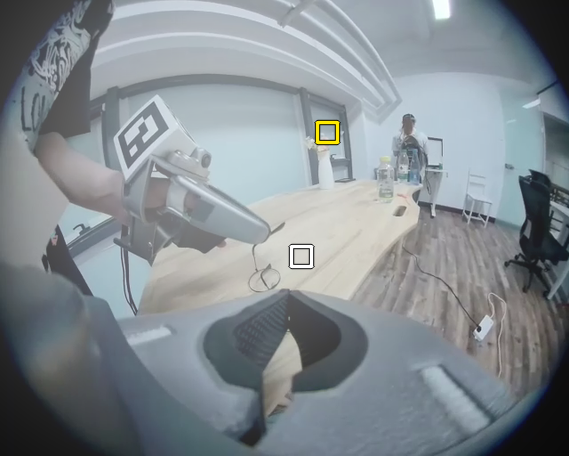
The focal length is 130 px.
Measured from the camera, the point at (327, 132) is 145.5 cm away.
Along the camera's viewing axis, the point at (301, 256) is 25.4 cm out.
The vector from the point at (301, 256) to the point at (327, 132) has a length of 179.7 cm.
